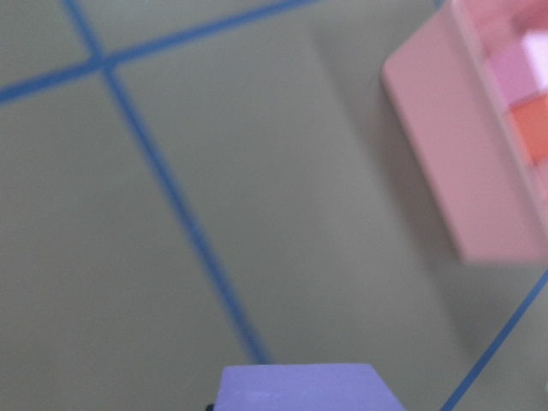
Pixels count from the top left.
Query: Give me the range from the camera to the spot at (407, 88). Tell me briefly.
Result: The camera is 37.6 centimeters from the spot at (407, 88).
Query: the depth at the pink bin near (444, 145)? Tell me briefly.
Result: Roughly 36.1 centimeters from the viewpoint.
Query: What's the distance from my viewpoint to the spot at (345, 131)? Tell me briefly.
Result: That's 35.2 centimeters.
